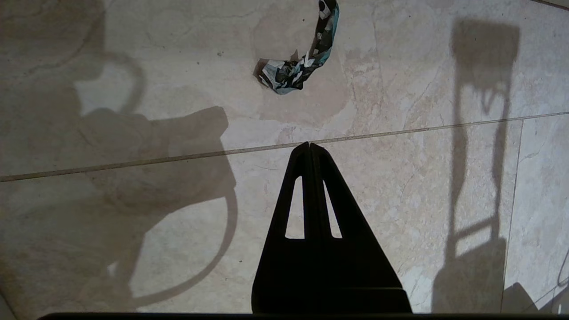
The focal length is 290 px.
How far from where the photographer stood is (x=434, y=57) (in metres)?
0.26

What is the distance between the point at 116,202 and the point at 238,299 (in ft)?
0.33

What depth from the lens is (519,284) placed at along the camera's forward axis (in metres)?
0.44

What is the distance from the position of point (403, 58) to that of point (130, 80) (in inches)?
8.06

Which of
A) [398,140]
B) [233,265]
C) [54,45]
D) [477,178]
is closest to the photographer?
[54,45]

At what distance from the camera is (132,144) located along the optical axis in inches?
5.73

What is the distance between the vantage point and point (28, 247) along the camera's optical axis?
132mm

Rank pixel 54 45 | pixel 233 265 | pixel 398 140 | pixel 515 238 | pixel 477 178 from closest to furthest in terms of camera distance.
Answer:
pixel 54 45
pixel 233 265
pixel 398 140
pixel 477 178
pixel 515 238

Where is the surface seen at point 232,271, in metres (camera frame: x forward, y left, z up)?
(0.185, 0.033, -0.069)

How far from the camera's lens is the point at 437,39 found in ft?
0.84

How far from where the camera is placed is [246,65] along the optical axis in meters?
0.17

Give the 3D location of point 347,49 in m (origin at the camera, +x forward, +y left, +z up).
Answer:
(0.206, -0.045, 0.081)

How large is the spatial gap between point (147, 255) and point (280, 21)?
155 mm

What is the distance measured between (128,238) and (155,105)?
71mm

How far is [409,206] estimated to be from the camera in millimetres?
271

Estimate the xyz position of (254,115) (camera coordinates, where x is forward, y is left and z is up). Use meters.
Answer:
(0.175, 0.018, 0.029)

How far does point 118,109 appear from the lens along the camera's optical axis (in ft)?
0.45

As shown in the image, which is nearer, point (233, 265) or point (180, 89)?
point (180, 89)

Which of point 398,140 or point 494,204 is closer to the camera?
point 398,140

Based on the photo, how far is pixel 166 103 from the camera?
14.9 centimetres

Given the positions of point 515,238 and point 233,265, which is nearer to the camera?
point 233,265

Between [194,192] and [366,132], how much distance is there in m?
0.14

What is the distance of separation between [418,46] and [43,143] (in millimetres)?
267
